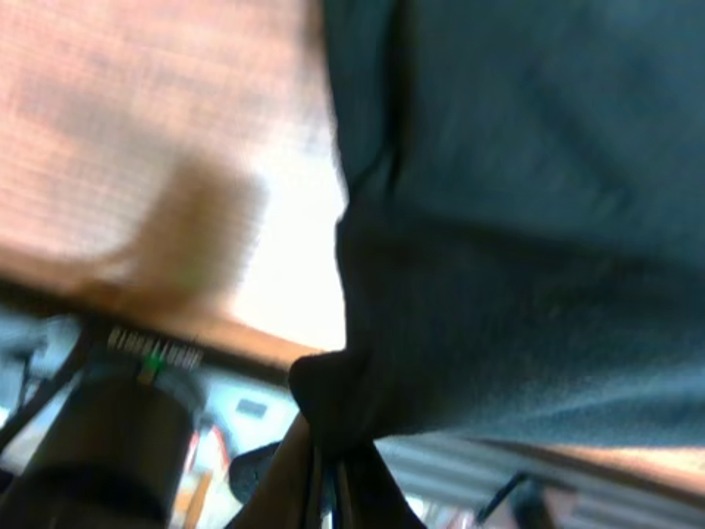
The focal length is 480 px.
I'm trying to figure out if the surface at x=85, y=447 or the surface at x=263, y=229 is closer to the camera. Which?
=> surface at x=85, y=447
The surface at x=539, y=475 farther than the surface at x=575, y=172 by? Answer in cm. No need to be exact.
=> 10
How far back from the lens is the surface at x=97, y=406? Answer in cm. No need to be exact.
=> 19
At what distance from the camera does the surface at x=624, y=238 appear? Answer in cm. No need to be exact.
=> 21
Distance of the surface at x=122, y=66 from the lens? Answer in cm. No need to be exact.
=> 19
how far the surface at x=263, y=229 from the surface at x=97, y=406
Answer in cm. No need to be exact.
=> 10
